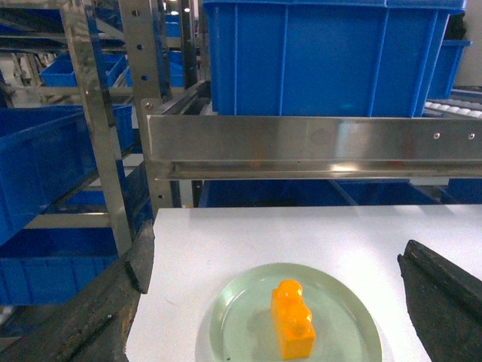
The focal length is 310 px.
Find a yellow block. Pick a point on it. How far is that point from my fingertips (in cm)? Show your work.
Where the fingertips would meet: pixel (274, 257), depth: about 10.0 cm
Yellow block: pixel (293, 320), depth: about 29.9 cm
Ahead = object depth - fingertip depth = 29.9 - 10.0 = 19.9 cm
Right of the fingertips: about 3.6 cm
Down from the fingertips: about 10.8 cm
Straight-line distance = sqrt(ahead^2 + right^2 + down^2) = sqrt(19.9^2 + 3.6^2 + 10.8^2) = 22.9 cm
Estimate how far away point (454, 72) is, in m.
0.940
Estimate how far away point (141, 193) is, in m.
0.758
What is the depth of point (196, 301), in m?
0.376
